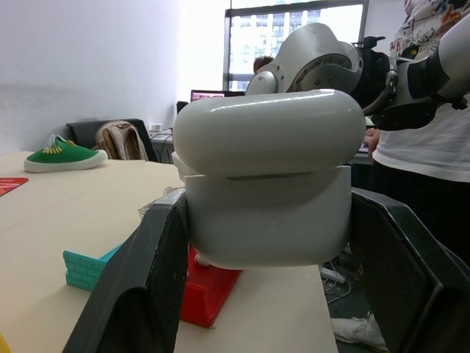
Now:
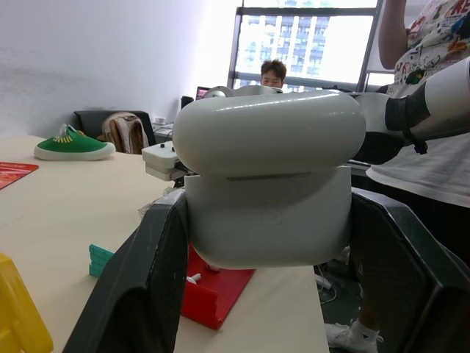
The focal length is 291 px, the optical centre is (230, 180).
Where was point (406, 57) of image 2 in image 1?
[399, 33]
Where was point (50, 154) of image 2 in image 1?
[39, 166]
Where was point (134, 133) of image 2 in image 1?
[129, 141]
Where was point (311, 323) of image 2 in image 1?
[317, 317]
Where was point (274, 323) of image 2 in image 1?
[275, 320]
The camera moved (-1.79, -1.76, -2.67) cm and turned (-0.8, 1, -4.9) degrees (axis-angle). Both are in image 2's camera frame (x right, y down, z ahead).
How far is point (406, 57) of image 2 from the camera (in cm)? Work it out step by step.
Match in image 1: (399, 33)
Lens distortion: too large to triangulate
Estimated depth ≈ 83.4 cm
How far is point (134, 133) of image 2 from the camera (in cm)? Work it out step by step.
Match in image 1: (129, 141)
Lens distortion: small
Without the rotation = (129, 141) rotated by (0.8, -1, 4.9) degrees = (127, 128)
Shift in x = 127 - 134 = -7 px, too small to triangulate
Estimated depth ≈ 119.9 cm
